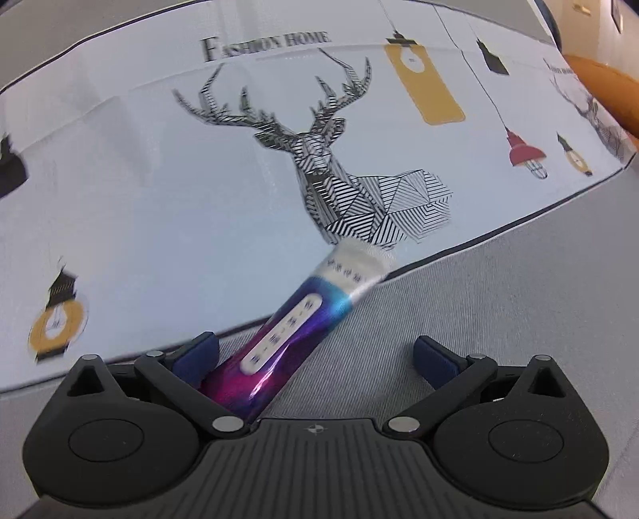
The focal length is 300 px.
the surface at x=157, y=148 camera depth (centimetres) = 20
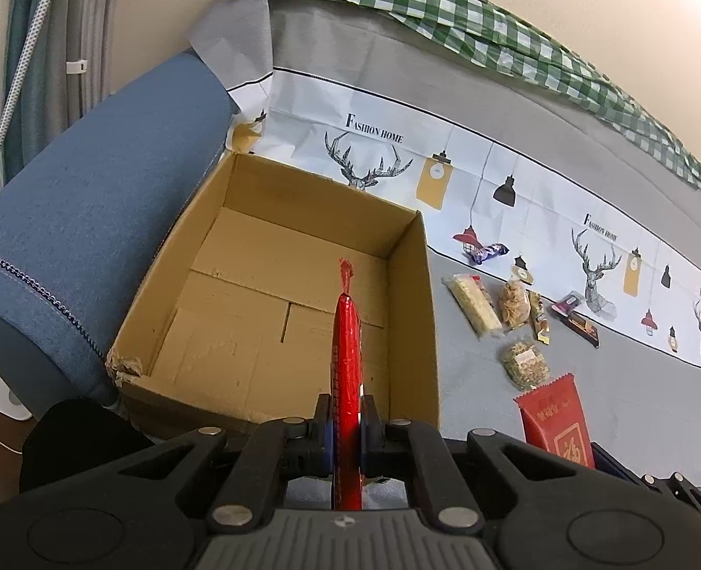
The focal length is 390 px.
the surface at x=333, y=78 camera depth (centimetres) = 67
